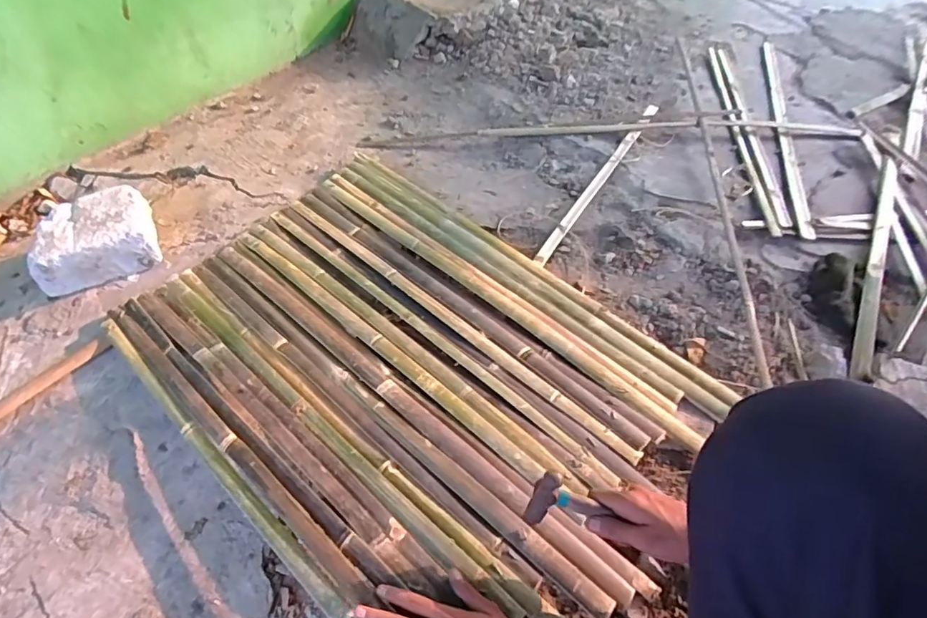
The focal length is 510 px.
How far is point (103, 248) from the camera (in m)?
1.03
